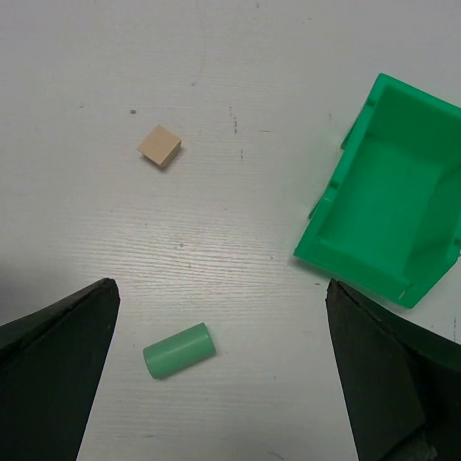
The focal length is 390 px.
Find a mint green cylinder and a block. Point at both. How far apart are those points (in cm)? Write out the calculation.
Mint green cylinder: pixel (185, 349), depth ≈ 34.4 cm
Block: pixel (161, 145), depth ≈ 39.6 cm
Difference in the image plane ≈ 19.5 cm
Depth difference = 39.6 - 34.4 = 5.2 cm
Straight-line distance = √(difference in the image plane² + depth difference²) = √(19.5² + 5.2²) = 20.2 cm
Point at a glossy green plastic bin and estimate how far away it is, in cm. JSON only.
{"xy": [385, 230], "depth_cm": 40.4}
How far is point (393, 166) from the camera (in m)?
0.420
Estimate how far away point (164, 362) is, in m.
0.342
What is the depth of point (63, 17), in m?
0.445
